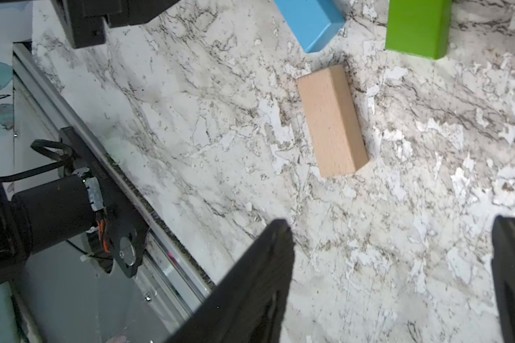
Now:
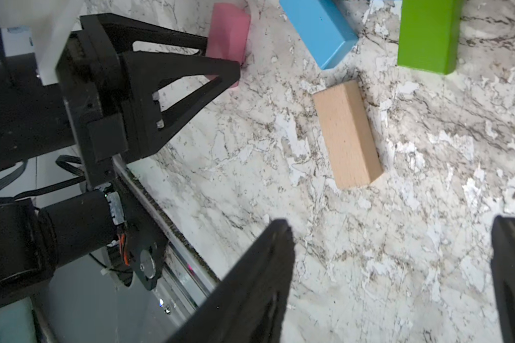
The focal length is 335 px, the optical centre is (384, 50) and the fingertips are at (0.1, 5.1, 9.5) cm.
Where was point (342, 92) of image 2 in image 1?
[327, 77]
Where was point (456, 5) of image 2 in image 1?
out of view
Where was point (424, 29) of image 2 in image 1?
[414, 11]
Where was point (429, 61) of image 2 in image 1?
[419, 45]
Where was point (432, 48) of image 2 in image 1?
[421, 32]
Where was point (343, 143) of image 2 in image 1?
[328, 130]
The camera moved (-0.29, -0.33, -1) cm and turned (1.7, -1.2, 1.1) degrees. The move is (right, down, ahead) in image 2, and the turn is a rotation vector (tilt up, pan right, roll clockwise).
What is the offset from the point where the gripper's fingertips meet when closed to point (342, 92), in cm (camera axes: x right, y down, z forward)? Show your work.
Match in image 1: (327, 77)
Lens distortion: small
Without the rotation = (327, 77) rotated by (-1.7, 1.2, -1.1) degrees = (335, 88)
Shift in x = 335 - 342 = -7 px, too small to triangulate
Depth by eye ≈ 20.9 cm
Right of the camera ≈ -2.6 cm
Down from the camera ≈ 2.4 cm
Offset = (right, down, depth) - fingertips = (-2.6, 2.4, 20.9) - (0.1, 5.1, 9.5) = (-2.7, -2.7, 11.4) cm
Between the fingers? no
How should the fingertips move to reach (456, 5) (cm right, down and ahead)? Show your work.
Match in image 1: out of view, so can't triangulate
Depth by eye ≈ 17.2 cm
Right of the camera = (x - centre x) · depth / focal length = (456 - 384) · 17.2 / 335 = 3.7 cm
Down from the camera = (y - centre y) · depth / focal length = (5 - 50) · 17.2 / 335 = -2.3 cm
Offset = (right, down, depth) - fingertips = (3.7, -2.3, 17.2) - (0.1, 5.1, 9.5) = (3.6, -7.4, 7.7) cm
Between the fingers? no
